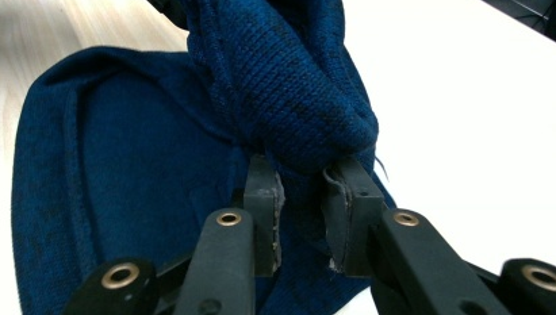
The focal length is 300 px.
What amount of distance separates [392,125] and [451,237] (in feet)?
0.311

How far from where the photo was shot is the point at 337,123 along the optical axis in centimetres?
8.7

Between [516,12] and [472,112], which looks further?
[516,12]

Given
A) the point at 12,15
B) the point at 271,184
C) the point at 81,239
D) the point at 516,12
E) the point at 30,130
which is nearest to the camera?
the point at 271,184

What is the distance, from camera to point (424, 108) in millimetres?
257

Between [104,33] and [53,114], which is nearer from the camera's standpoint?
[53,114]

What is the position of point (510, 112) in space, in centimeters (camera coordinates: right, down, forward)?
(21.4, -4.1, 27.0)

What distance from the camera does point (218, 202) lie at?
0.580 ft

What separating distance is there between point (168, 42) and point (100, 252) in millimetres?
192

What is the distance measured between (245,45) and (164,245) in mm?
119

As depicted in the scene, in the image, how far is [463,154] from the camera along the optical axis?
9.14 inches

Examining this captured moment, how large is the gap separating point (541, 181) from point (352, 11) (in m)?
0.247

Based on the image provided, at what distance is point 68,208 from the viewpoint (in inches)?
5.97

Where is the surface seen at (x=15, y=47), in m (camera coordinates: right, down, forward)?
(-0.215, -0.090, 0.236)

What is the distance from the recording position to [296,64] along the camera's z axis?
85 millimetres

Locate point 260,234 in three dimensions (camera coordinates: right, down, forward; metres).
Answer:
(-0.005, 0.021, 0.081)

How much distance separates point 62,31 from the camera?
256mm

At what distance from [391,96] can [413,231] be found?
0.711 ft

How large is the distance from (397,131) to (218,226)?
20.3 centimetres

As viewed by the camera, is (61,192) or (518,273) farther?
(61,192)

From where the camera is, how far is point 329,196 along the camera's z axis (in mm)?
92

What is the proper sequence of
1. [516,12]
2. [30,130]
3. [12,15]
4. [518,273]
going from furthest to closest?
[516,12] > [12,15] > [30,130] > [518,273]

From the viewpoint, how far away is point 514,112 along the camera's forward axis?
0.889 ft
